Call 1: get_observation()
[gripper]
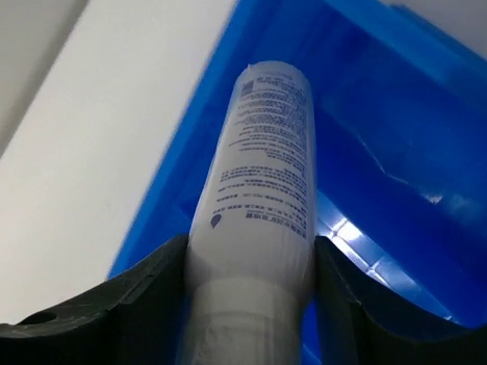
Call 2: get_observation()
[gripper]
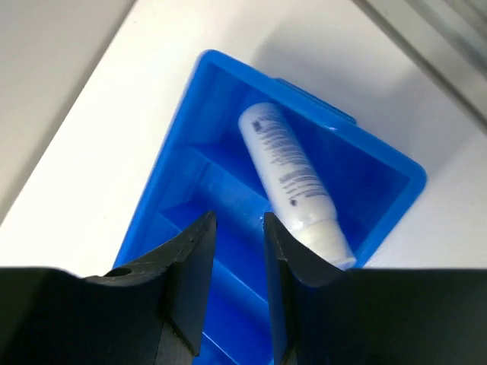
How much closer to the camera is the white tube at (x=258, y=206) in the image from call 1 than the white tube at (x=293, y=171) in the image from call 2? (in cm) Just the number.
10.0
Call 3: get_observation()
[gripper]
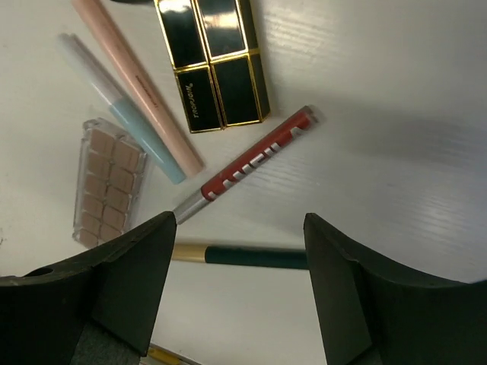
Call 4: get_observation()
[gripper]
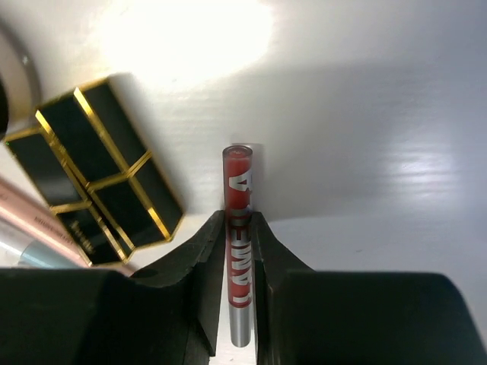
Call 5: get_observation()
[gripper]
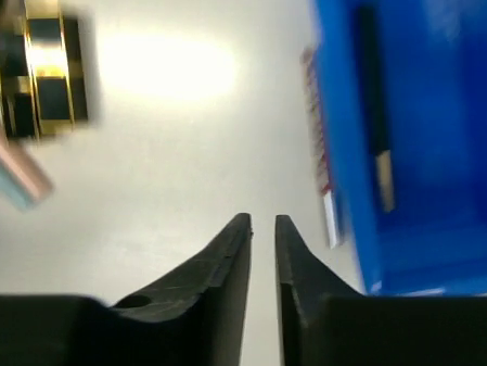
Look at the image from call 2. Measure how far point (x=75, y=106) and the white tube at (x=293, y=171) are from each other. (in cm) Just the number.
37.6
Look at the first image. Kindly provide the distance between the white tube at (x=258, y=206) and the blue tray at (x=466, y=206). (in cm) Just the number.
15.6
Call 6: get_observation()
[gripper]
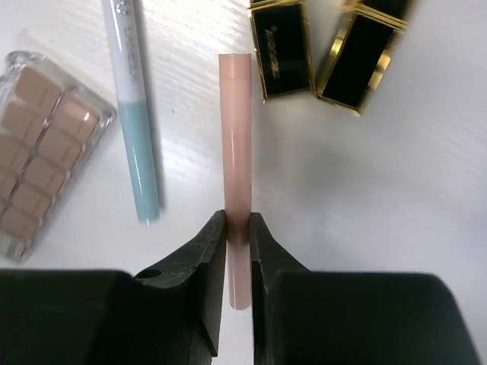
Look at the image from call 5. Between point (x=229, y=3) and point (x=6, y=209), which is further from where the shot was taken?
point (x=6, y=209)
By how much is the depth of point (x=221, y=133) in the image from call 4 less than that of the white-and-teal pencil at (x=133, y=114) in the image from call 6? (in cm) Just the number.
2.3
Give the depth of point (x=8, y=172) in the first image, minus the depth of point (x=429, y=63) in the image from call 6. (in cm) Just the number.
40.9
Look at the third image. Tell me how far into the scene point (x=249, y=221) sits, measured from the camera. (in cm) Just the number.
22.4
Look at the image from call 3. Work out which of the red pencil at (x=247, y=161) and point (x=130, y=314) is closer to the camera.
point (x=130, y=314)
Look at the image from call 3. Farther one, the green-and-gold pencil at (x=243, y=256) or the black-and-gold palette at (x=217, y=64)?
green-and-gold pencil
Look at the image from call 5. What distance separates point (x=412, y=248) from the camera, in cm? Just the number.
25.0
